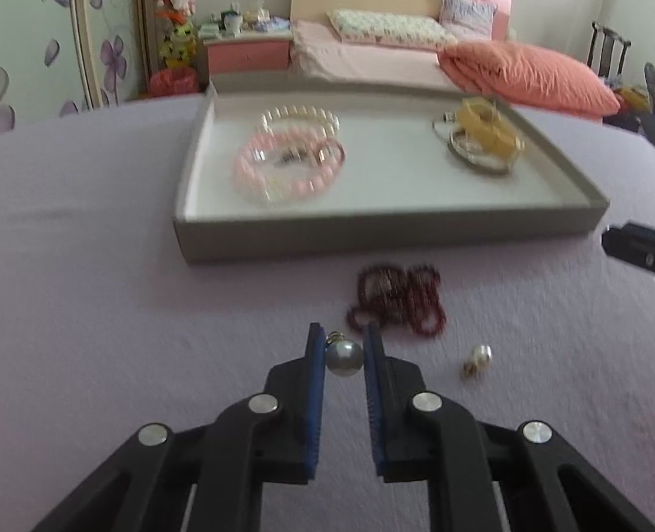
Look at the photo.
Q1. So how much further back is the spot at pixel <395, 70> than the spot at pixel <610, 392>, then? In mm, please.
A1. about 1161 millimetres

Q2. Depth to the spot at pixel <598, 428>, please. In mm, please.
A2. about 146 millimetres

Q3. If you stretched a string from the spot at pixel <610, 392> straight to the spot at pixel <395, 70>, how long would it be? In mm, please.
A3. about 1465 millimetres

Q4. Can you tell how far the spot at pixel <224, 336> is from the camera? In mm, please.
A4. about 177 millimetres

